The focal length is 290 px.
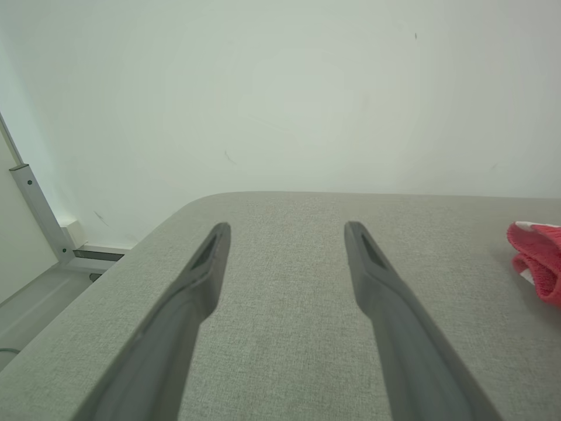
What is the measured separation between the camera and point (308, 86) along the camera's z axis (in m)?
0.59

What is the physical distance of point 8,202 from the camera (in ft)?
2.54

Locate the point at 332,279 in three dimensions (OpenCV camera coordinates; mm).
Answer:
(54, 71, 288)

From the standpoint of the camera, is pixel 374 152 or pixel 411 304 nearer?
pixel 411 304

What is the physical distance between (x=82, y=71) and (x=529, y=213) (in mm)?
963

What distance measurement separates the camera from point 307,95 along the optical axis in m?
0.60

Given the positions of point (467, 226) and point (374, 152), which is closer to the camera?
point (467, 226)

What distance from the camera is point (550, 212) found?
1.222 feet

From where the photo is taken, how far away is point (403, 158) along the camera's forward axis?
611mm

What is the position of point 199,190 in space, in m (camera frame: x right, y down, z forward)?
(-0.215, -0.052, 0.758)

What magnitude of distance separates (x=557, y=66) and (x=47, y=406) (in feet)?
2.75

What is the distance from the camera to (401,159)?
0.61 m

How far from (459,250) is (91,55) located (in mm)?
862

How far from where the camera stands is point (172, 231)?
1.425 feet

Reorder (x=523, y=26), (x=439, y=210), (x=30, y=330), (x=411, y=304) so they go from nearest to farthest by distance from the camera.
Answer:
(x=411, y=304) → (x=439, y=210) → (x=523, y=26) → (x=30, y=330)

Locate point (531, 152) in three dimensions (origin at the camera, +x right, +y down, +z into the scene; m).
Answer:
(0.504, -0.116, 0.551)

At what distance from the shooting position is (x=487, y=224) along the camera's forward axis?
0.35 meters

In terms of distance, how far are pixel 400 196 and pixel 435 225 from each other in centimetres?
10.9

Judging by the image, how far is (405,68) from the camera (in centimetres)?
54.3

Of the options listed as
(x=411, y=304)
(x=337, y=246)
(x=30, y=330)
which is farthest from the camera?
(x=30, y=330)

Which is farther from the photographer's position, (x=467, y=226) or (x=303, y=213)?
(x=303, y=213)

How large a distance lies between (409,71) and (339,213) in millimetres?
341

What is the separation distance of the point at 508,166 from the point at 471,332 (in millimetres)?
508
